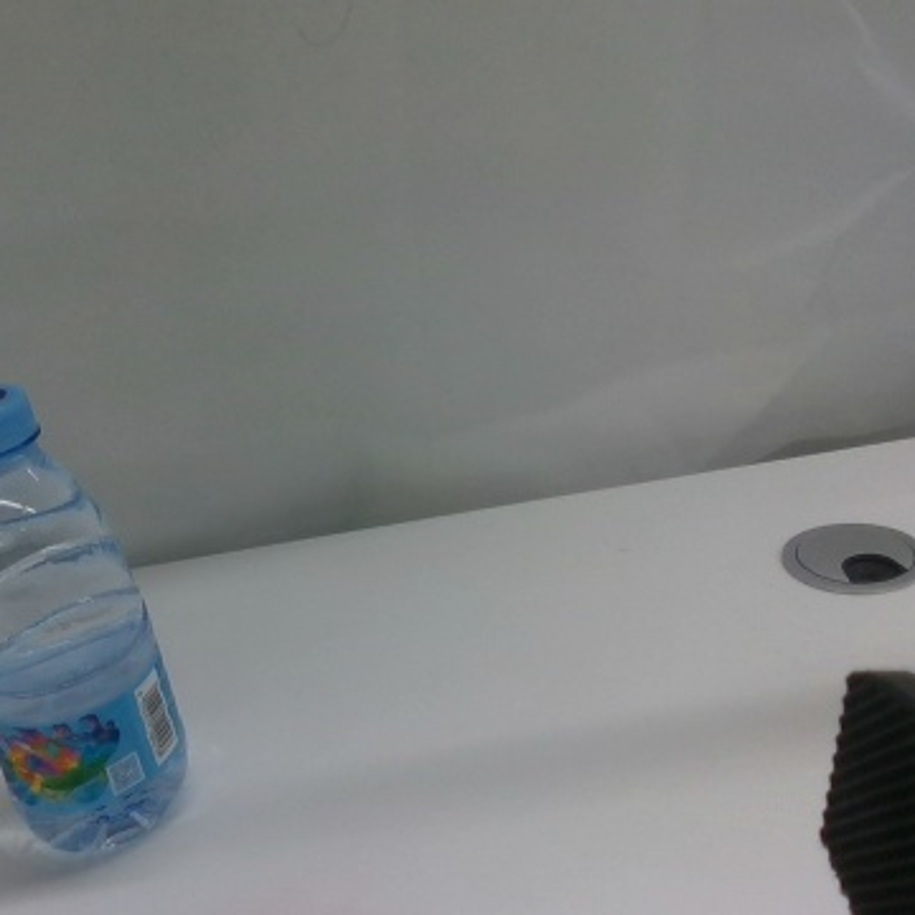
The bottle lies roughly 26.6 cm from the fingertips.
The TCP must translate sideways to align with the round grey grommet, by 21.6 cm to the right.
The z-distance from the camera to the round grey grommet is 49.2 cm.
